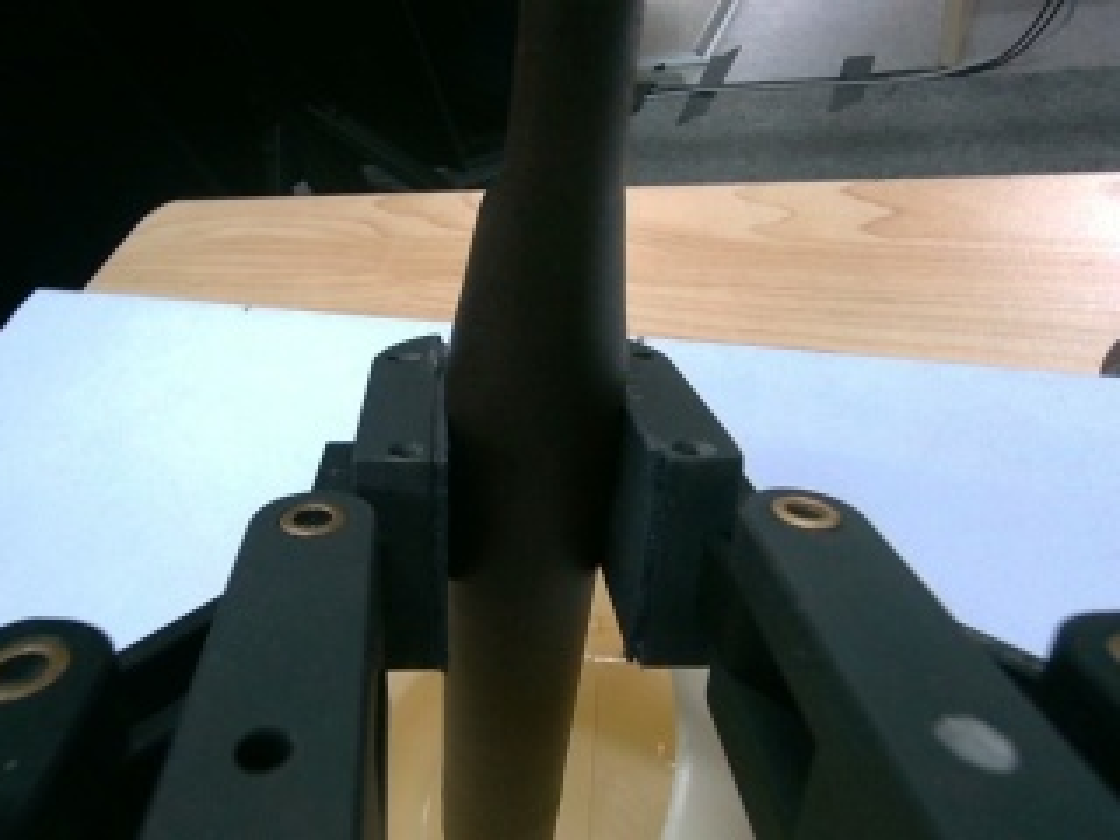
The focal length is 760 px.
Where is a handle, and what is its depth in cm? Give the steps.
Location: (544, 351)
Endpoints: (450, 415), (621, 423)
Span in the image = sqrt((621 - 450)^2 + (423 - 415)^2) = 171 px
True span ≈ 2.0 cm
Depth = focal length * true span / span in the image = 760 * 2.0 / 171 = 8.9 cm
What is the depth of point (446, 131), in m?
1.37
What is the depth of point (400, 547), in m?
0.08
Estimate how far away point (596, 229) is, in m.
0.08
